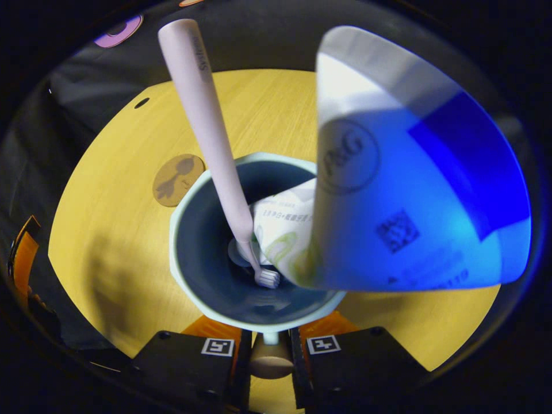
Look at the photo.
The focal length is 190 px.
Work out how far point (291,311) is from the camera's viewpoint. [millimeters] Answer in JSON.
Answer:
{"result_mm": 68}
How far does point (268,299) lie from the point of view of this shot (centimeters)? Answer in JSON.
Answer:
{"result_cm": 9.0}
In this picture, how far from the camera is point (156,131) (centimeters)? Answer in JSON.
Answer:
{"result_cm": 27.7}
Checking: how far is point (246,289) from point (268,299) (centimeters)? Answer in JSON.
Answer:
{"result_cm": 1.6}
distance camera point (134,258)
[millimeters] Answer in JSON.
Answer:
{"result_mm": 190}
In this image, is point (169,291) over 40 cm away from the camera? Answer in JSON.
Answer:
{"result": false}
